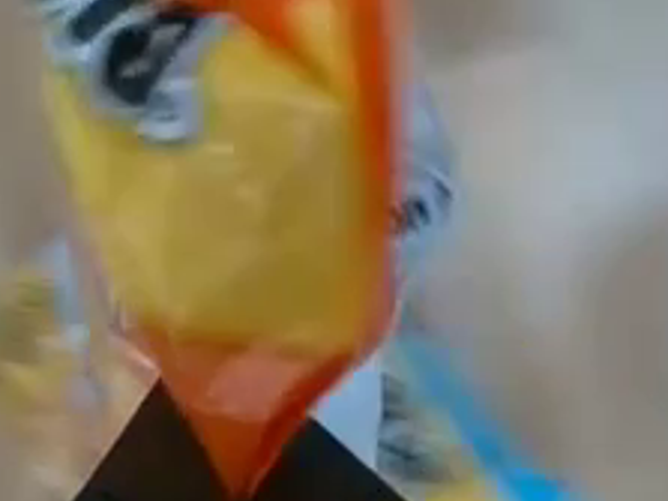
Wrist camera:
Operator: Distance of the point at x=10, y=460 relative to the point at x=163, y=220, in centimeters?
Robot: 21.5 cm.
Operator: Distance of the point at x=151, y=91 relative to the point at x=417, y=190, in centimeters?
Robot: 18.5 cm.
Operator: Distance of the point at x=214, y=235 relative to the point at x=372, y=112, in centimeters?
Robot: 1.9 cm.
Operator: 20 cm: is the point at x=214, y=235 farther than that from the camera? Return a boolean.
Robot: False
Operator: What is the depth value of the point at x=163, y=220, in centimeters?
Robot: 9.1 cm.
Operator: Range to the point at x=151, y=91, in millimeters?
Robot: 93 mm.
